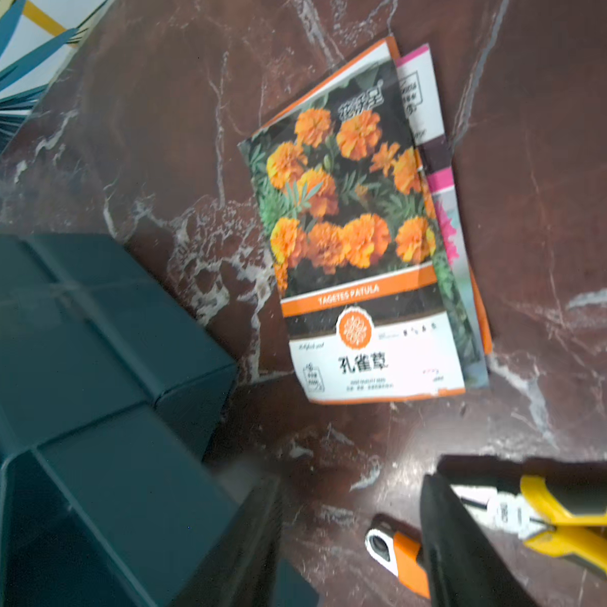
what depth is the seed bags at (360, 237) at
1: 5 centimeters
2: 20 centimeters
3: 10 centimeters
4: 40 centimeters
2

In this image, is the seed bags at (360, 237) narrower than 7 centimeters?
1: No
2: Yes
1

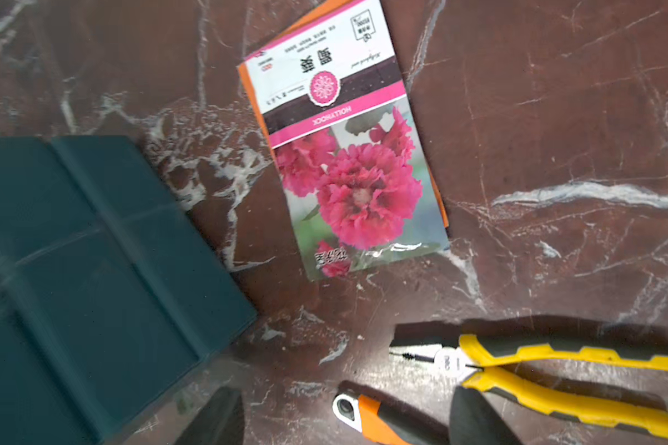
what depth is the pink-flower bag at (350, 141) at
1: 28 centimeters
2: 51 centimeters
1

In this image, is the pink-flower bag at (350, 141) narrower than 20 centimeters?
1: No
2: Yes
2

